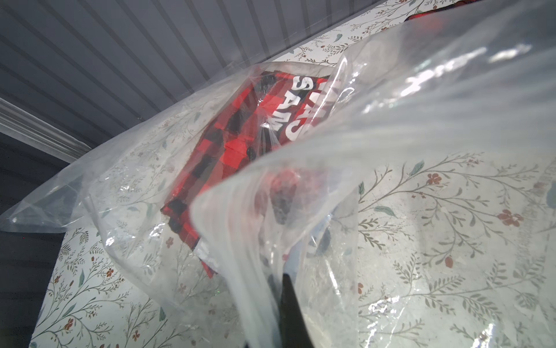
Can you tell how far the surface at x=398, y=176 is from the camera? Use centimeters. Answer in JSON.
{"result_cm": 26.6}
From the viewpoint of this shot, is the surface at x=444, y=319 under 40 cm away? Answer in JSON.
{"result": true}
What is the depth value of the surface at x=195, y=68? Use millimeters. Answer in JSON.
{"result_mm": 471}
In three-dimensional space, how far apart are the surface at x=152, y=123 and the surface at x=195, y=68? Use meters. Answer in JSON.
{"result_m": 0.176}
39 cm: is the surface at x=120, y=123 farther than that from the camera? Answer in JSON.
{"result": true}
